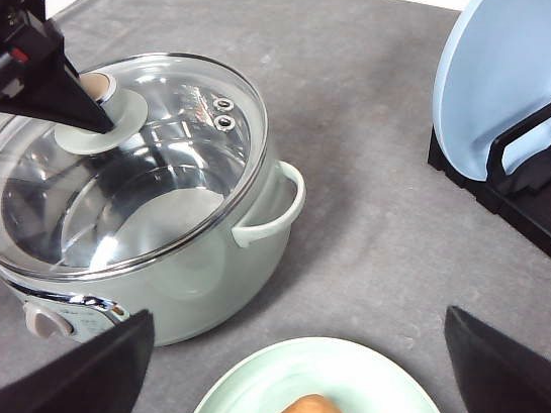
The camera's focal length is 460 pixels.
(1) Of the two, the spot at pixel (75,5) and the spot at pixel (391,335), which is closest to the camera?
Solution: The spot at pixel (391,335)
(2) Is the camera closer to the spot at pixel (219,41) than to the spot at pixel (65,246)?
Solution: No
(3) Compute the depth of the spot at pixel (531,158) in camera coordinates.
Solution: 44.0 cm
(4) In three-dimensional space, how far apart are the spot at pixel (285,332) and the spot at pixel (219,41)?
Solution: 48.1 cm
